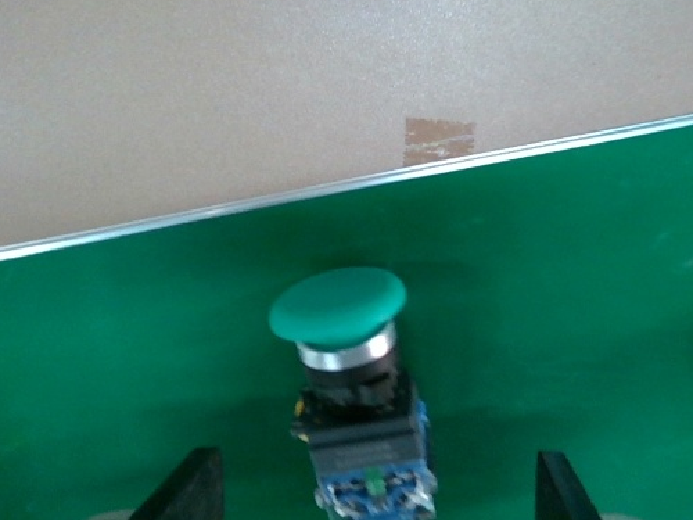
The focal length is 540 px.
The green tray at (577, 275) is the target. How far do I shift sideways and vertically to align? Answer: Right: 6.1 cm, up: 5.7 cm
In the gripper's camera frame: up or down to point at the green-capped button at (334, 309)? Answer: Up
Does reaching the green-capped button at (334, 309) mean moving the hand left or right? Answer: Left
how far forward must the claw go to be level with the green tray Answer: ~1.2 cm
